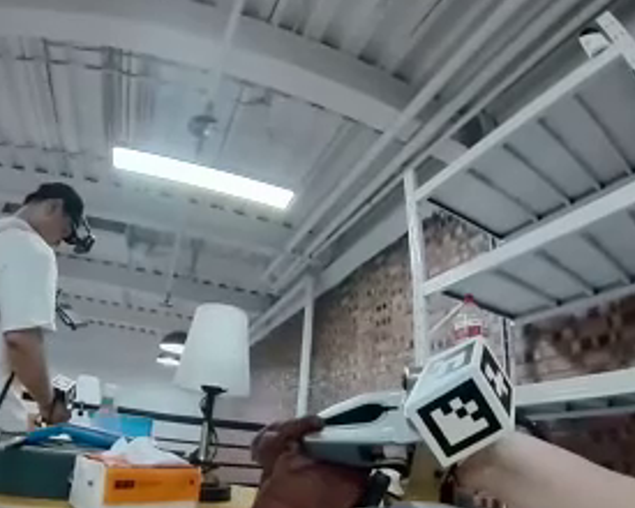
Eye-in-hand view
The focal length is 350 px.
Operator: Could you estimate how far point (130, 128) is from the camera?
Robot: 2.5 m.
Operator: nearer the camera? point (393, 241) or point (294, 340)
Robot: Point (393, 241).
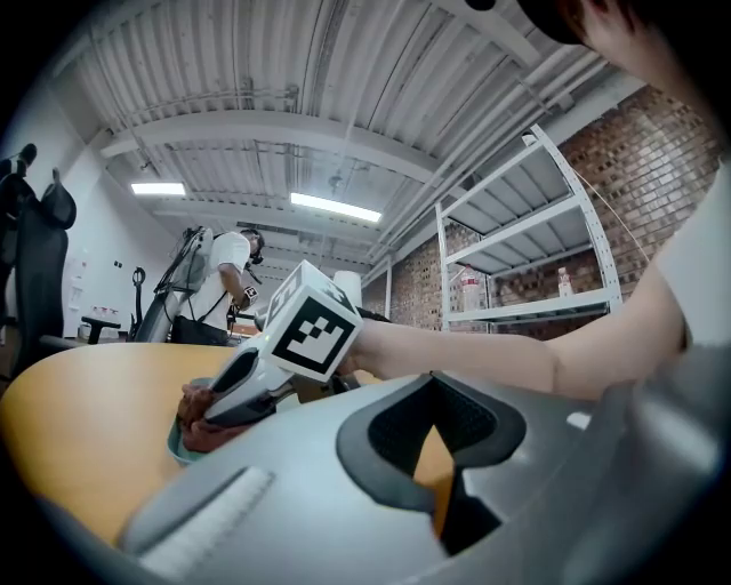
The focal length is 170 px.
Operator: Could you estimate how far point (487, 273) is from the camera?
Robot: 1.4 m.
